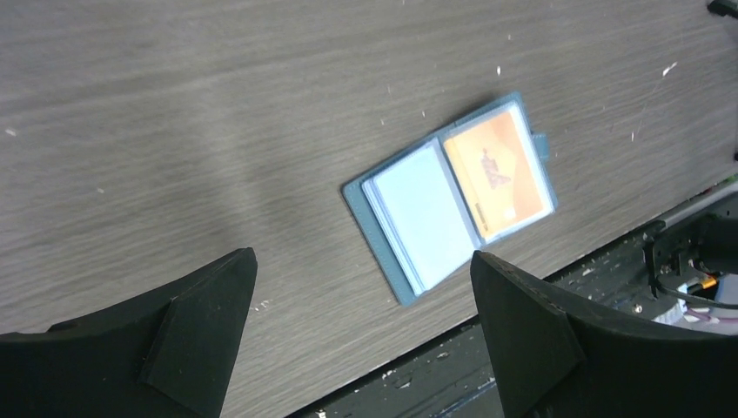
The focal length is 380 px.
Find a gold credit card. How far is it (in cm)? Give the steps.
Pixel: (485, 151)
Edges: (478, 124), (518, 221)
Size in the image = √((518 − 478)² + (221 − 124)²) = 105 px
Physical size ≈ 8.2 cm
Depth = focal length × physical size ÷ size in the image = 380 × 8.2 ÷ 105 = 29.7 cm
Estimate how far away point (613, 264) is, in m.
0.389
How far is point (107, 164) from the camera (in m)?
0.201
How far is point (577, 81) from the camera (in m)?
0.341
